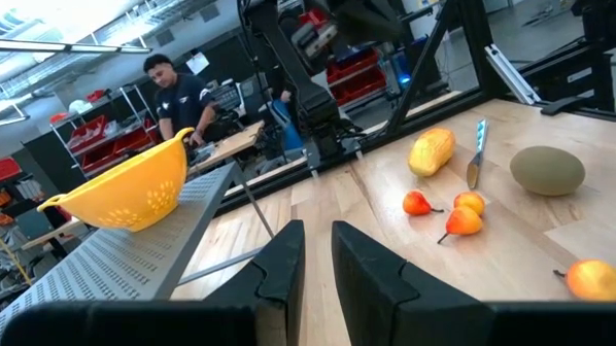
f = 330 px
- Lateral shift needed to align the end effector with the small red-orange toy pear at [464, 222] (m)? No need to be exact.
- right by 0.18 m
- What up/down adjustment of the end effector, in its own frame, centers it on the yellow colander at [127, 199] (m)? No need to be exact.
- down by 0.08 m
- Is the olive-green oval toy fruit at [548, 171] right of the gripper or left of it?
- right
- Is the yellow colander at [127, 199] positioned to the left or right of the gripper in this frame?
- left
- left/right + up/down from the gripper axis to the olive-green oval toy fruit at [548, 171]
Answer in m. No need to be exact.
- right by 0.26 m; down by 0.05 m
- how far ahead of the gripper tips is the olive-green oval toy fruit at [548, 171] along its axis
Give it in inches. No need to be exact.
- 9 in
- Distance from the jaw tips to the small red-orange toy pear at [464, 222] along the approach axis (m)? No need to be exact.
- 0.22 m
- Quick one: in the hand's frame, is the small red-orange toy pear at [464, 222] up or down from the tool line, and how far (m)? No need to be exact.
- down by 0.11 m
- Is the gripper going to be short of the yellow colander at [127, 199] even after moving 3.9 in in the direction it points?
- yes
